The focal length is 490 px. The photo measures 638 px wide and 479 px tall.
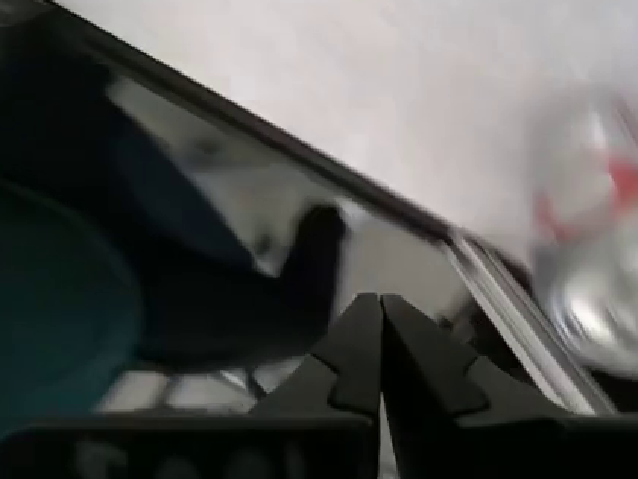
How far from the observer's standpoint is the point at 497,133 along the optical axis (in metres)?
0.252

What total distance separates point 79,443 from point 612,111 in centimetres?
26.0

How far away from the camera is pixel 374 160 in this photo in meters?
0.288

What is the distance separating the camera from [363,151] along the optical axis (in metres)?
0.287

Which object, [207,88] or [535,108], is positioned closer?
[535,108]

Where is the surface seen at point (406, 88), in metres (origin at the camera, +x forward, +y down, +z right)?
(0.257, -0.080, 0.046)

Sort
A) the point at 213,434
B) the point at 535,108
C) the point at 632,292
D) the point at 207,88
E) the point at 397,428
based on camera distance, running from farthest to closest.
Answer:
the point at 207,88 > the point at 535,108 > the point at 632,292 > the point at 397,428 > the point at 213,434

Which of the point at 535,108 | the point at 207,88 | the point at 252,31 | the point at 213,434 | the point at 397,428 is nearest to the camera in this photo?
the point at 213,434

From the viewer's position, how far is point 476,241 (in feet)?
0.967

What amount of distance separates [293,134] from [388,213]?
0.076 m

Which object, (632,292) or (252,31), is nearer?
(632,292)

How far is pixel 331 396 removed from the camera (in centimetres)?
6.2

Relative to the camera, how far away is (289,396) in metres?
0.062

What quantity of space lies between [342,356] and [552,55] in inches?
8.31

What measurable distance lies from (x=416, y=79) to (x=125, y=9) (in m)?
0.179

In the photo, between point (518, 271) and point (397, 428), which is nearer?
point (397, 428)

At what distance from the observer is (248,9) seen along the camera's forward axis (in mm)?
264

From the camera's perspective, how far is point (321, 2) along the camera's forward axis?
0.248 meters

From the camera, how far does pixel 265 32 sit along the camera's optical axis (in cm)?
26.8

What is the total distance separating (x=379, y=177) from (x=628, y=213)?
0.491 ft

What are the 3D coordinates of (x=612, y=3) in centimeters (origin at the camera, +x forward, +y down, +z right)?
(20.4, -10.2, 12.7)

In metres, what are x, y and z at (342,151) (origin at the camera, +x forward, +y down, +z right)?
(0.292, -0.053, 0.014)

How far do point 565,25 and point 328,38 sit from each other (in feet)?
0.376
